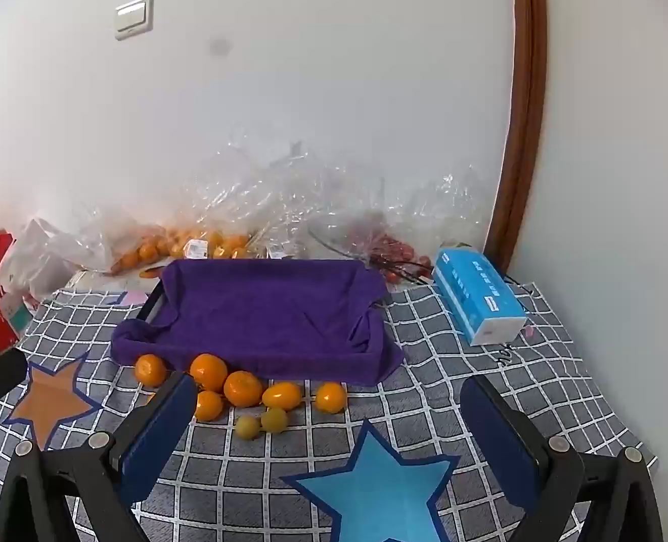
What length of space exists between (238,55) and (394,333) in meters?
0.551

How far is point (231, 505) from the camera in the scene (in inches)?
8.17

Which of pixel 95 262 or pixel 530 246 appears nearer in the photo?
pixel 95 262

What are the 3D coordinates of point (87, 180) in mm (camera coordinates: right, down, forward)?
(-572, -222, 537)

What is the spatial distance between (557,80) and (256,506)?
79.8 cm

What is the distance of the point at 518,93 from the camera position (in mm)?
488

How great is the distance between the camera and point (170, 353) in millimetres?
330

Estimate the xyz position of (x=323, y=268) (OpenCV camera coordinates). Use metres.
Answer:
(-0.016, -0.003, 0.499)

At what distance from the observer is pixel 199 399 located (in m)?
0.287

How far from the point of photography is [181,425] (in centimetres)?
8.3

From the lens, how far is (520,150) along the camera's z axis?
545mm

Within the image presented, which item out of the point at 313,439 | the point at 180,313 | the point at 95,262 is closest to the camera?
the point at 313,439

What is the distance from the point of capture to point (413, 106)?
21.06 inches

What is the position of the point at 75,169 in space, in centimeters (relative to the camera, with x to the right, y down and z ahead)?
(-60.7, -25.0, 51.8)

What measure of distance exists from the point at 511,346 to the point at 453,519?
0.269 metres

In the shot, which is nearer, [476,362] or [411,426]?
[411,426]

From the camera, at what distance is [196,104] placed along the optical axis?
498 mm

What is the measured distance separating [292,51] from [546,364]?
2.158 ft

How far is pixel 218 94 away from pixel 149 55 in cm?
18.4

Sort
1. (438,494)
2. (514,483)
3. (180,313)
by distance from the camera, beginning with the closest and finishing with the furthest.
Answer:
(514,483) < (438,494) < (180,313)

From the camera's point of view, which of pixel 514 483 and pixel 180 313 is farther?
pixel 180 313

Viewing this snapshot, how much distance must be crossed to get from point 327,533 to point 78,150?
32.62 inches

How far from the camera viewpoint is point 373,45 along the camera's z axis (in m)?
0.465
